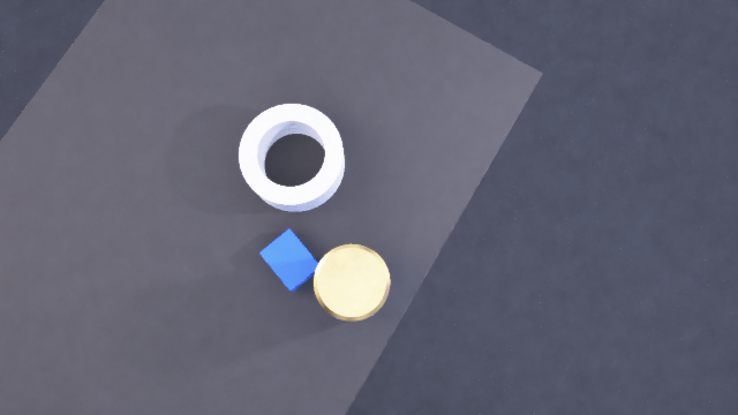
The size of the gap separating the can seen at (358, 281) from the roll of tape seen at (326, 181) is 6.5 cm.
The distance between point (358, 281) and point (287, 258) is 12.1 cm.
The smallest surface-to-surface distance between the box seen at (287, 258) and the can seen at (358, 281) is 0.5 cm.
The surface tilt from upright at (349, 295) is 90 degrees.
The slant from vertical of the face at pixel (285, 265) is 90 degrees.
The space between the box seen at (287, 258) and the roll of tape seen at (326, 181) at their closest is 2.3 cm.
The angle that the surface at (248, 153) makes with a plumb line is 90 degrees.
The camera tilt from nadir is 10 degrees.
